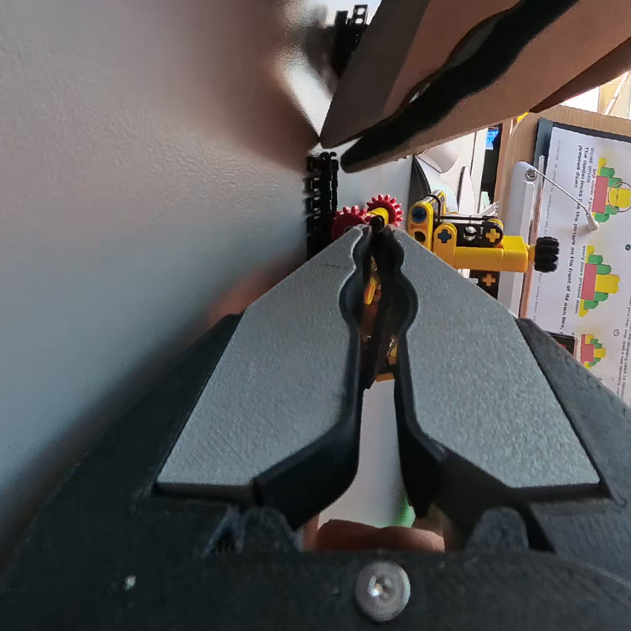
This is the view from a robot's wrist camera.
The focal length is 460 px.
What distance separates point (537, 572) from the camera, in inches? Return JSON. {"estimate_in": 2.0}
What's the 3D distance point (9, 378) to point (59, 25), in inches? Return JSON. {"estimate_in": 2.0}
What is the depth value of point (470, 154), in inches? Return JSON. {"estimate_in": 20.8}
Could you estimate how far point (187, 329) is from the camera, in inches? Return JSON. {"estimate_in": 4.2}
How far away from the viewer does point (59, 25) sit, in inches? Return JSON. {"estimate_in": 2.7}
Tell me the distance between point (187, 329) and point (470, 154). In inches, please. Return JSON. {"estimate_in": 20.3}
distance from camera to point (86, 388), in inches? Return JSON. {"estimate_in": 3.4}
